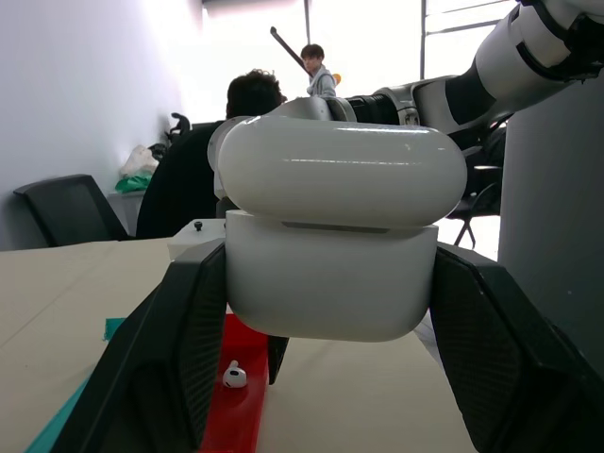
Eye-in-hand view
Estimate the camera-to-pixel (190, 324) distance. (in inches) 2.5
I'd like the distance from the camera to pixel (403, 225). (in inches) 3.2
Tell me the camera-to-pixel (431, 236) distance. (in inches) 3.4
